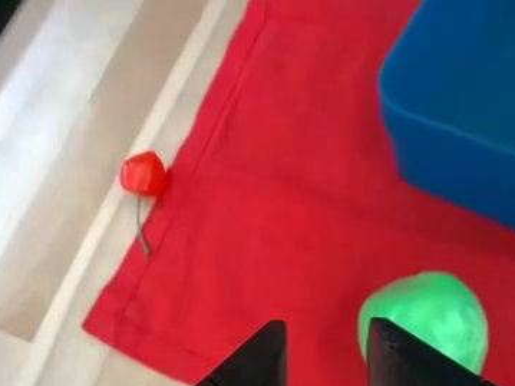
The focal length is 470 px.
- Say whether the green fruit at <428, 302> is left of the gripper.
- nope
